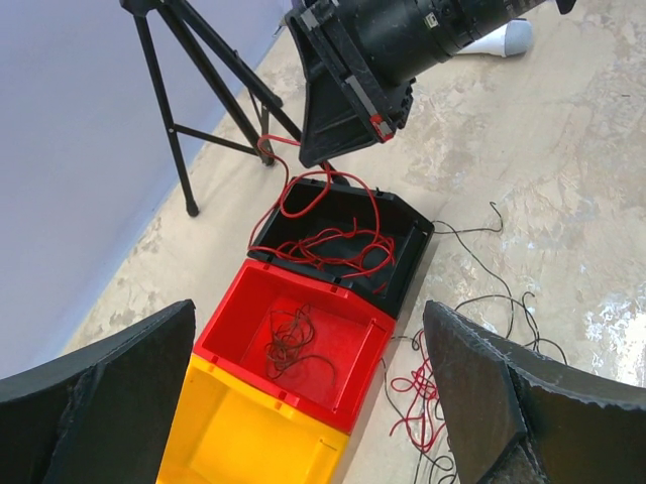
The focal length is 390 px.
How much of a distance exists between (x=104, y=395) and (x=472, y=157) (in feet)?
1.678

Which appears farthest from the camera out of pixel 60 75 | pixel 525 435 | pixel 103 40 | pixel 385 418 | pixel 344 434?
pixel 103 40

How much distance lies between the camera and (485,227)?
46.0 cm

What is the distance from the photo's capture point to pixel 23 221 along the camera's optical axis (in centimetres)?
54.9

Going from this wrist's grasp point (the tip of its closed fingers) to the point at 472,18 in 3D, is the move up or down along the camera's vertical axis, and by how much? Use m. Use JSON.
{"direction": "up", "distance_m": 0.147}

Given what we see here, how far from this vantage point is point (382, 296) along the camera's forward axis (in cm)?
41.1

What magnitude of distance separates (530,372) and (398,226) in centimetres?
38.9

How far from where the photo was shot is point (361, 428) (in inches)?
15.59

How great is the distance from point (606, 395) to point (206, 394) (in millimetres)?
436

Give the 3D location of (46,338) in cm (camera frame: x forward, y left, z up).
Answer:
(59.9, 43.6, -14.3)

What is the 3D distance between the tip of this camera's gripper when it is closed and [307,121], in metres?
0.189

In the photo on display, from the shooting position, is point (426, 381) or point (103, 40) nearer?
point (426, 381)

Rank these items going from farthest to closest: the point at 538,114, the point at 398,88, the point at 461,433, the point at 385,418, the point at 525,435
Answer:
the point at 538,114 → the point at 385,418 → the point at 398,88 → the point at 461,433 → the point at 525,435

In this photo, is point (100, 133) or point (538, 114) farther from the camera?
point (100, 133)

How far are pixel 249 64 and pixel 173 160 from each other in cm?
28.0

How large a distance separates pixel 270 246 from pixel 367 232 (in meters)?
0.124

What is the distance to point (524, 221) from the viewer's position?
1.469ft

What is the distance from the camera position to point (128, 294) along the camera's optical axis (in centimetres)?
60.2

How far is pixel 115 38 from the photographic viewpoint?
60.0 cm

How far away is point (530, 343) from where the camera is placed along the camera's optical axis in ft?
1.211

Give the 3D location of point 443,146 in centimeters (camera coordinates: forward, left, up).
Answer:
(54.1, -15.7, 13.6)

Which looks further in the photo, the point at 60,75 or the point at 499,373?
the point at 60,75

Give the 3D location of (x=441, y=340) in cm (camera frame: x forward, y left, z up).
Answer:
(12.6, -3.6, -3.0)

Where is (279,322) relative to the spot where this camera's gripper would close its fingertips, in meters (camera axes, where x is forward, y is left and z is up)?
(0.337, 0.054, -0.070)

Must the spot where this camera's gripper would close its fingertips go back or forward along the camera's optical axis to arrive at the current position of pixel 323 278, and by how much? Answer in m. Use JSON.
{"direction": "forward", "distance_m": 0.258}

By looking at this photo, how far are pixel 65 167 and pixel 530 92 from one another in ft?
2.230

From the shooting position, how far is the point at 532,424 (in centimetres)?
7.2
